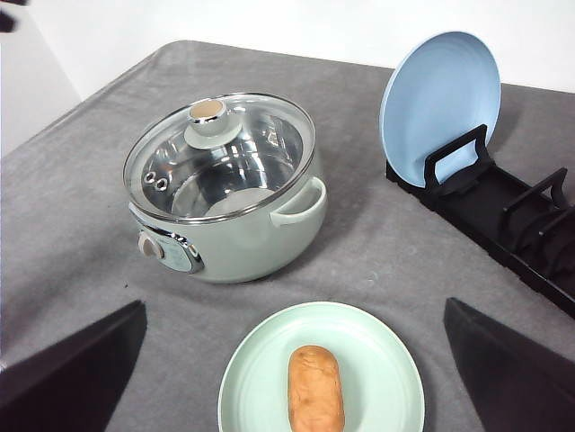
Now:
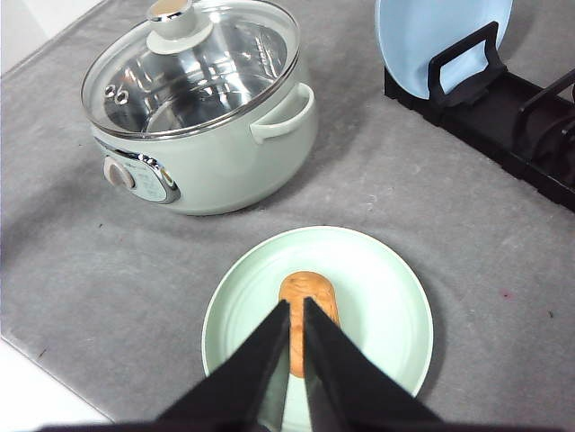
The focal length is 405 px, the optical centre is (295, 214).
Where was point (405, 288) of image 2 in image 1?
[401, 365]
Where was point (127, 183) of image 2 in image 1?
[157, 254]
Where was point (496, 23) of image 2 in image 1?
[485, 126]
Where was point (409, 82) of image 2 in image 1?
[407, 171]
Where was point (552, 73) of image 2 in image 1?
[536, 167]
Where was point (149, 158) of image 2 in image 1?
[180, 237]
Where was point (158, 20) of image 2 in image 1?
[197, 122]
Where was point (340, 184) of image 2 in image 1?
[344, 260]
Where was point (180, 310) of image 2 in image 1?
[197, 373]
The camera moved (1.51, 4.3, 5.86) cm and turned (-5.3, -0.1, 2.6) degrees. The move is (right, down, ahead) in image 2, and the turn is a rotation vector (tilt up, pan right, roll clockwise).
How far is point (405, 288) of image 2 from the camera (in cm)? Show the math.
Same point in image 1: (401, 365)
Lens distortion: small
Corrected for the turn = (401, 365) rotated by (5.3, 0.1, -2.6) degrees = (404, 319)
Parallax in y = 319 - 288 = 31 px
Pixels from centre = 319 - 214 = 105 px
Depth = (focal length × move down - pixels from centre × move ahead) / parallax = (405 × 4.3 - 105 × 5.86) / 31 = (1741.5 - 615.3) / 31 = 1126.2 / 31 = 36.3 cm
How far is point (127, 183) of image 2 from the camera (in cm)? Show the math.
Same point in image 1: (157, 254)
Lens distortion: small
Corrected for the turn = (157, 254) rotated by (5.3, 0.1, -2.6) degrees = (160, 223)
Parallax in y = 223 - 183 = 40 px
Pixels from centre = 223 - 214 = 9 px
Depth = (focal length × move down - pixels from centre × move ahead) / parallax = (405 × 4.3 - 9 × 5.86) / 40 = (1741.5 - 52.74) / 40 = 1688.76 / 40 = 42.2 cm
